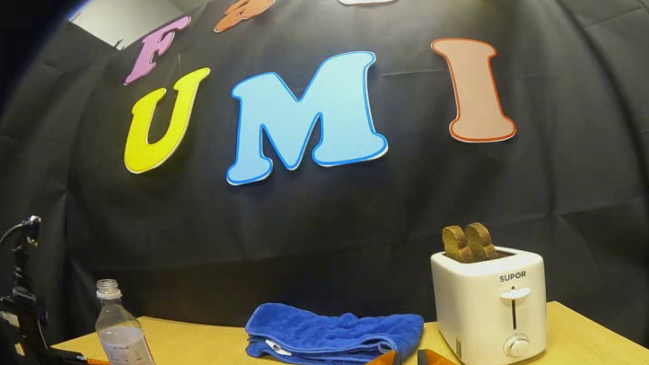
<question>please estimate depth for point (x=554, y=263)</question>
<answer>The depth is 42.5 cm.</answer>
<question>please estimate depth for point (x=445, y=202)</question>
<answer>The depth is 52.3 cm.</answer>
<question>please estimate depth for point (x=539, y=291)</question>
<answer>The depth is 24.3 cm.</answer>
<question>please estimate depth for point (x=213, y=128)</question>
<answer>The depth is 67.4 cm.</answer>
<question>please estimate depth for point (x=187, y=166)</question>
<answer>The depth is 66.7 cm.</answer>
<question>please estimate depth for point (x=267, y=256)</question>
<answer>The depth is 57.9 cm.</answer>
